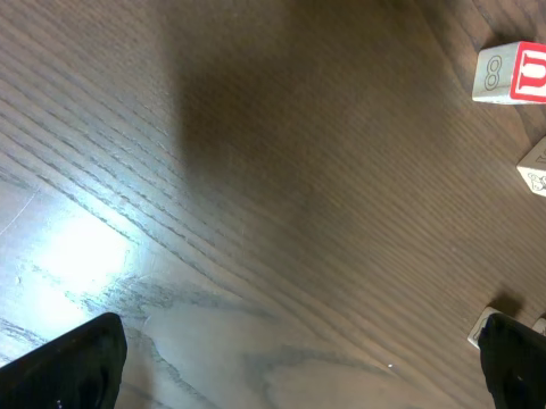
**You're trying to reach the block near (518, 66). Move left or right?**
I'm going with right.

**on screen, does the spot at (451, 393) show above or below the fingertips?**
In the camera image, the spot at (451, 393) is below the fingertips.

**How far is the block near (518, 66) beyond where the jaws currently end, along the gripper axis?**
Around 14 cm to go.

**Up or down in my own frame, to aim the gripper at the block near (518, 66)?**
It's up in the gripper's frame.

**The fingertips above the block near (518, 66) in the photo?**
No.

